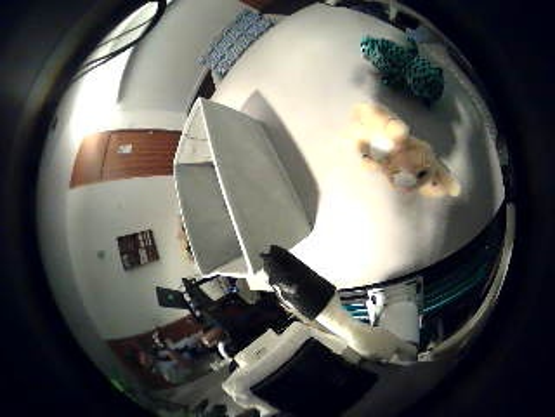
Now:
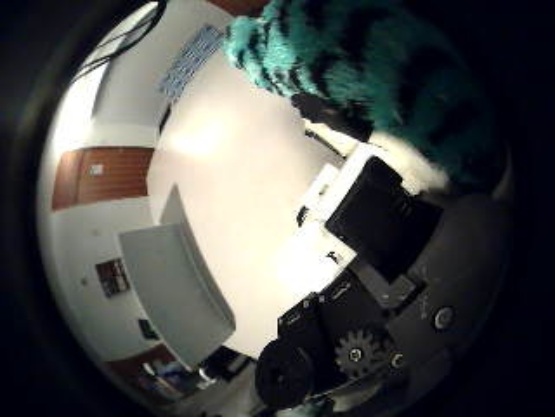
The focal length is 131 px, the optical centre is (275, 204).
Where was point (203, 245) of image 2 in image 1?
[294, 119]
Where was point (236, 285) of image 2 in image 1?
[335, 139]
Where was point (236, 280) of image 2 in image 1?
[336, 132]
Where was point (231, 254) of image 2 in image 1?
[332, 107]
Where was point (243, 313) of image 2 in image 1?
[338, 181]
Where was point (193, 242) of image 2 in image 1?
[276, 125]
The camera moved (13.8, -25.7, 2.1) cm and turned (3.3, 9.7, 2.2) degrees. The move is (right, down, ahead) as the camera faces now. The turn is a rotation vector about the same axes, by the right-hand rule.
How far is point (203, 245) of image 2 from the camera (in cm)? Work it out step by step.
Match in image 1: (294, 119)
Lens distortion: too large to triangulate
Estimated depth ≈ 24.4 cm
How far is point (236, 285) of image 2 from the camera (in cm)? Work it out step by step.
Match in image 1: (335, 139)
Lens distortion: too large to triangulate
Estimated depth ≈ 21.0 cm
